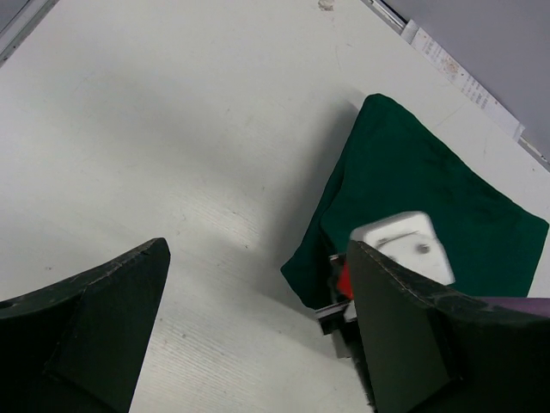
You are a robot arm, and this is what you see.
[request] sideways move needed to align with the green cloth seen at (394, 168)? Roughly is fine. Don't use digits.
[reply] right: seventeen centimetres
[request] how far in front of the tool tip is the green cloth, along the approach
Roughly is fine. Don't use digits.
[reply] twenty-five centimetres
